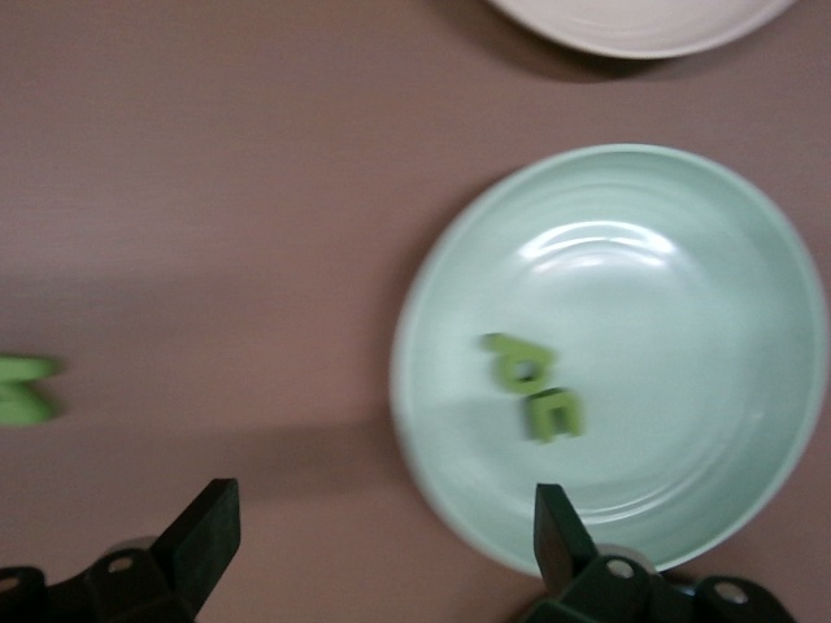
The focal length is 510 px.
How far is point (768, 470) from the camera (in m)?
0.235
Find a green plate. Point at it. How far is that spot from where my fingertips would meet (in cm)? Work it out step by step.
Where the fingertips would meet: at (388, 507), depth ≈ 16.4 cm
Green plate: at (639, 262), depth ≈ 23.8 cm
Forward = object depth − fingertip depth = 23.8 − 16.4 = 7.4 cm
Right of the fingertips ≈ 11.5 cm
Down from the fingertips ≈ -8.8 cm
Distance = √(forward² + right² + down²) = √(7.4² + 11.5² + (-8.8)²) = 16.3 cm
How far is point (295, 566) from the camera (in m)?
0.244
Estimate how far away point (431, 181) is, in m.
0.228
